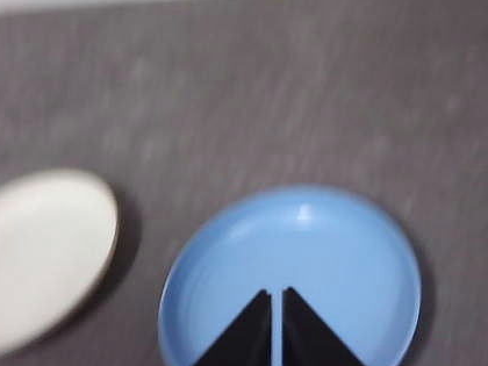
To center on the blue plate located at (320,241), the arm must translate right.
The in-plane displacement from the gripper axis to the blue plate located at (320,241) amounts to 3.8 cm right and 13.6 cm down.
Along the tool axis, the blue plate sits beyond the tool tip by 29.0 cm.
